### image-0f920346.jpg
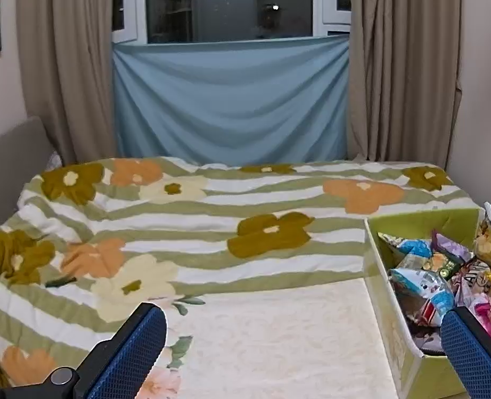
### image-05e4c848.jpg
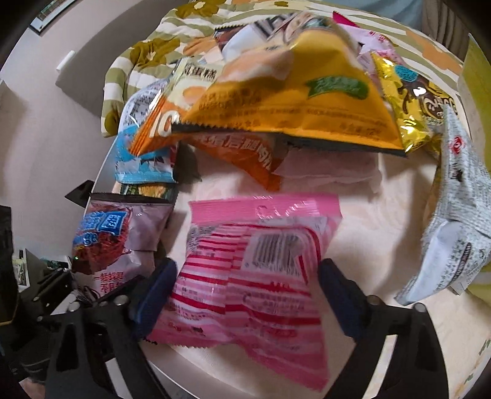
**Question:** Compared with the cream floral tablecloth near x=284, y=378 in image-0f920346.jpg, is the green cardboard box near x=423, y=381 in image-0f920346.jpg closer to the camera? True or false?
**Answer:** True.

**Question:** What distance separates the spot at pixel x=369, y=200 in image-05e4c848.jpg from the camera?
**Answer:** 0.12 meters.

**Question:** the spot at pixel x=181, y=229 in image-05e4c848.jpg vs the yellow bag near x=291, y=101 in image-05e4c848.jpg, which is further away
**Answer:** The spot at pixel x=181, y=229 in image-05e4c848.jpg.

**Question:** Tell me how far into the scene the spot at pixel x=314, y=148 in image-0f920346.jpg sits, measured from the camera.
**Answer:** 1.61 meters.

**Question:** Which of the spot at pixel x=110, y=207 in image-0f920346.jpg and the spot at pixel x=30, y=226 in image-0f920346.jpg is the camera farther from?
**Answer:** The spot at pixel x=110, y=207 in image-0f920346.jpg.

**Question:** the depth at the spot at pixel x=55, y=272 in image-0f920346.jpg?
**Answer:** 0.97 meters.

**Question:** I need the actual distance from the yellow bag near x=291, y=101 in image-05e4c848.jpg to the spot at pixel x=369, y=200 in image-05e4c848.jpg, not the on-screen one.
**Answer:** 0.10 meters.

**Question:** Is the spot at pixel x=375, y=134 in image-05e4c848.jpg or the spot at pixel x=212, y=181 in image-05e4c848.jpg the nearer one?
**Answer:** The spot at pixel x=375, y=134 in image-05e4c848.jpg.

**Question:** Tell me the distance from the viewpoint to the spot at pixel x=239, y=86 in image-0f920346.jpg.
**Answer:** 1.52 meters.

